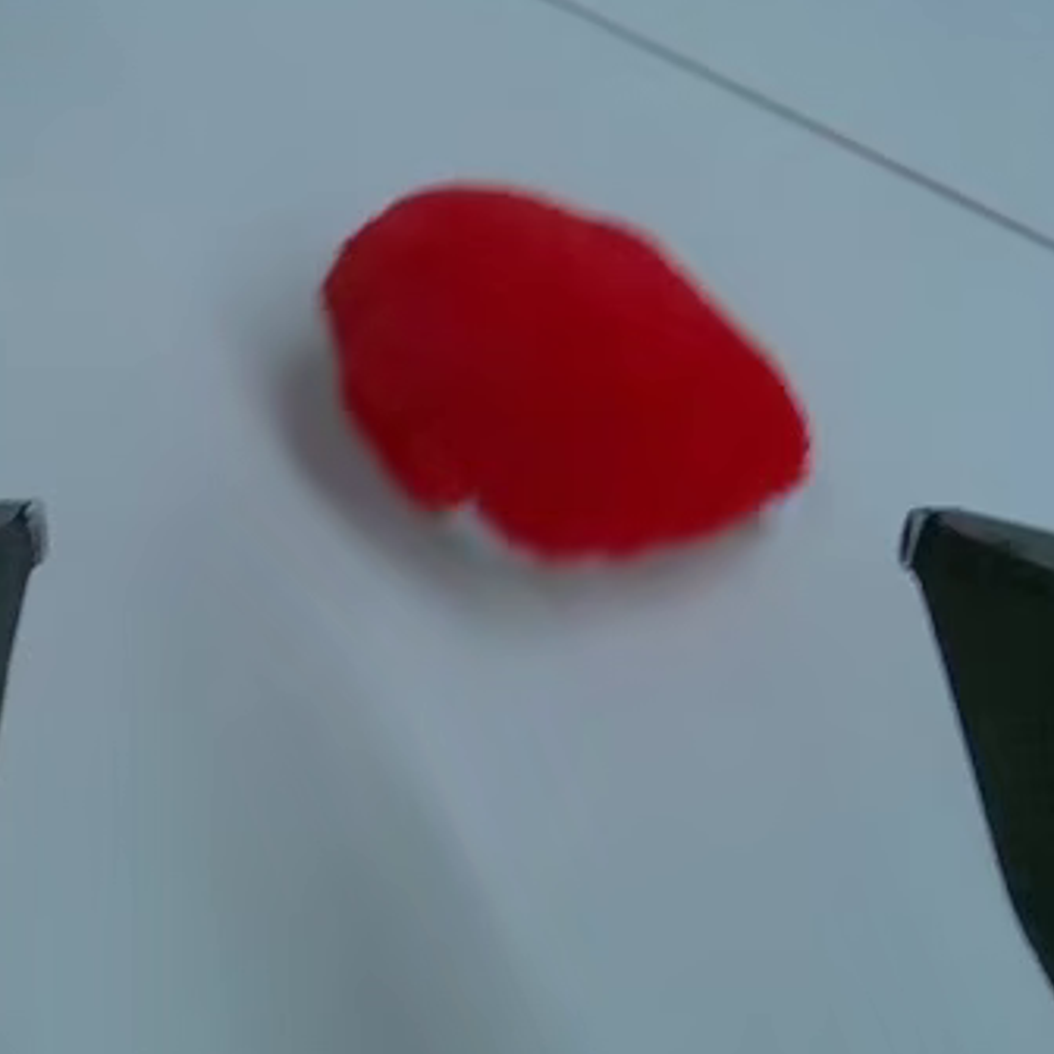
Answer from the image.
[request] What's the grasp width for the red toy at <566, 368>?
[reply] ~2.7 inches
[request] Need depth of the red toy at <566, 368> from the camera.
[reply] ~7.0 inches
